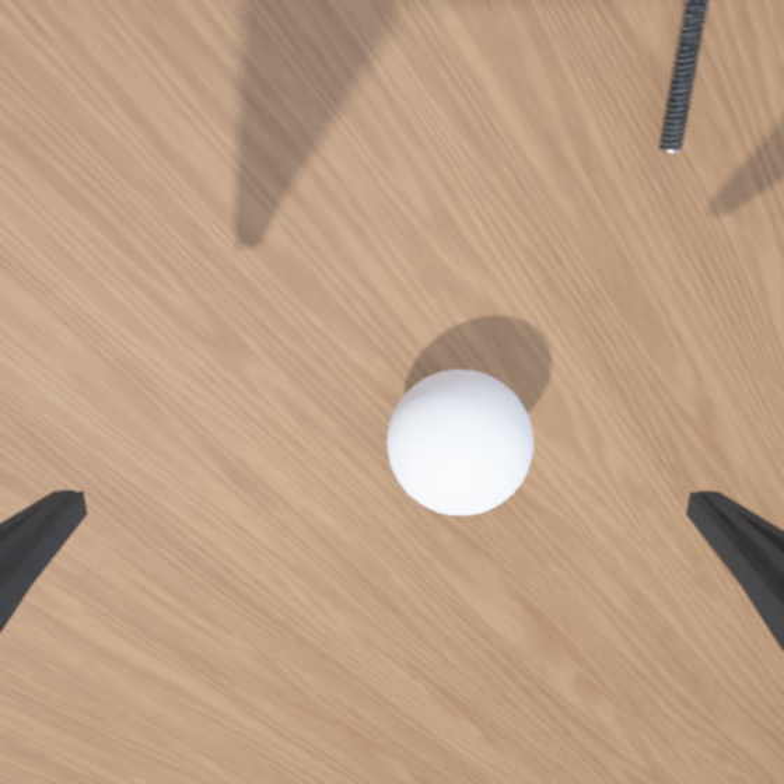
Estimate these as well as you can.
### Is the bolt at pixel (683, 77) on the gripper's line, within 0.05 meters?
No

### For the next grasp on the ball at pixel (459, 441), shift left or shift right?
right

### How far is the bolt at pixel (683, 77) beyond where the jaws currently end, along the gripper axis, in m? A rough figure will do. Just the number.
0.07

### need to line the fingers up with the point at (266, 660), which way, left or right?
left

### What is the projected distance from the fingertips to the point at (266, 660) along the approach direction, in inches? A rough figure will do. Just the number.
4

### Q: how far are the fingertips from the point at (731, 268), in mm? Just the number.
131

